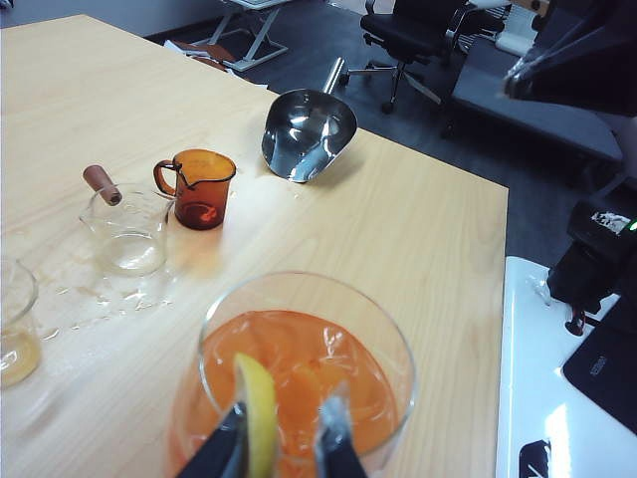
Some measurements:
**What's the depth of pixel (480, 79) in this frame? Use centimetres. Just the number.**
287.6

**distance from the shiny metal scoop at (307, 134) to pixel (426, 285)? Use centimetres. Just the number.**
28.5

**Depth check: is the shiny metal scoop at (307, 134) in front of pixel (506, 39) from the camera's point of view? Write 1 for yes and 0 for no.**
1

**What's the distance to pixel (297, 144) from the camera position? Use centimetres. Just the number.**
61.9

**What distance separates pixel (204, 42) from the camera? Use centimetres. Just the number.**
286.1

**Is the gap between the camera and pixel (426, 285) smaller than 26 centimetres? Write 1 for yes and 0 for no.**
0

